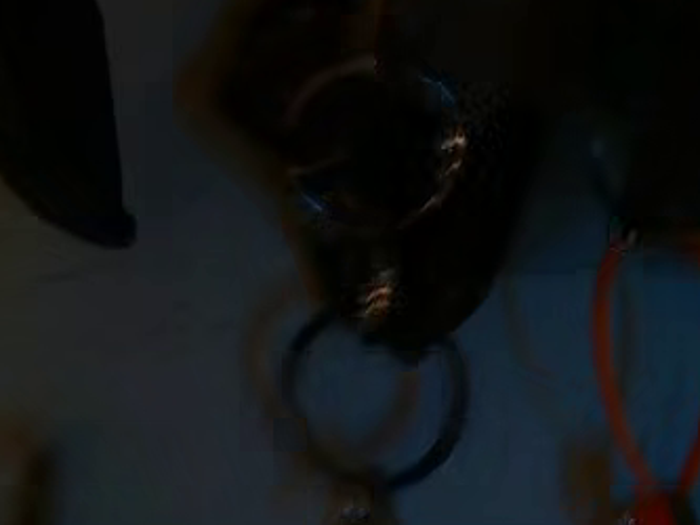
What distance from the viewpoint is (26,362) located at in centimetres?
10.6

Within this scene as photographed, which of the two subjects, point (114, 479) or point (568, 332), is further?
point (568, 332)

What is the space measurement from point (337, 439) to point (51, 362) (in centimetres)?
4.1

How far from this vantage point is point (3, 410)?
0.340ft

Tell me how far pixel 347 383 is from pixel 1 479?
0.159 ft

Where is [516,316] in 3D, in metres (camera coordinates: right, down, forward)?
(0.025, 0.008, 0.129)

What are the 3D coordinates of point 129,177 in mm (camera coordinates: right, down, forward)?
(-30, -12, 113)

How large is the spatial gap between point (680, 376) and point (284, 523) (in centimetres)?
6.9

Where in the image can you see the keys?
[377,171]

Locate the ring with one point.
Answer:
(373, 393)

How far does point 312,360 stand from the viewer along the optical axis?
11.8 centimetres

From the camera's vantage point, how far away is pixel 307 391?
0.383 ft

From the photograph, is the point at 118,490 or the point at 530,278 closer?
the point at 118,490

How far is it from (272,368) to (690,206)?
0.187ft

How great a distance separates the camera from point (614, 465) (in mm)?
129

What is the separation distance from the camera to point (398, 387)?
121 mm

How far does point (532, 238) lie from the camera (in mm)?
132

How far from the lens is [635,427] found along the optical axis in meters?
0.132
